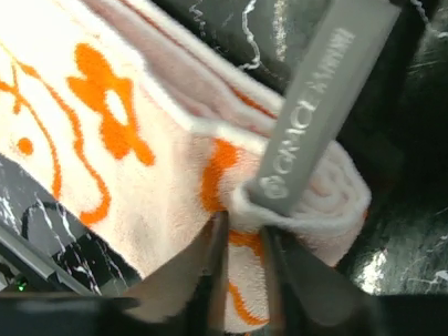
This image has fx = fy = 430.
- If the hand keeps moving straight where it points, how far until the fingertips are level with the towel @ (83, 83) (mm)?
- Approximately 54 millimeters.
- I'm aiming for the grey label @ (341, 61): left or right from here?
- Right.
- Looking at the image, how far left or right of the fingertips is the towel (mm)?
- 65 millimeters left.
